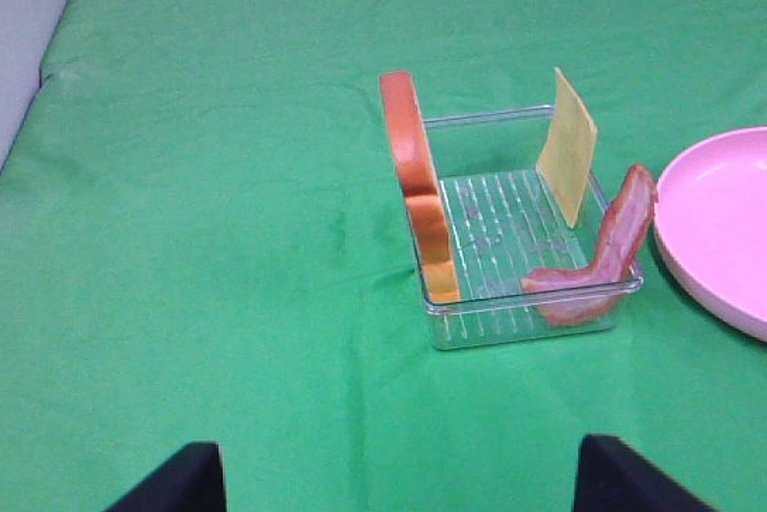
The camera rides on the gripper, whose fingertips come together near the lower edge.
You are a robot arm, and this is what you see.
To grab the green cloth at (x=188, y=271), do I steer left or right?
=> left
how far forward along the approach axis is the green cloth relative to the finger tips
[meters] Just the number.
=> 0.379
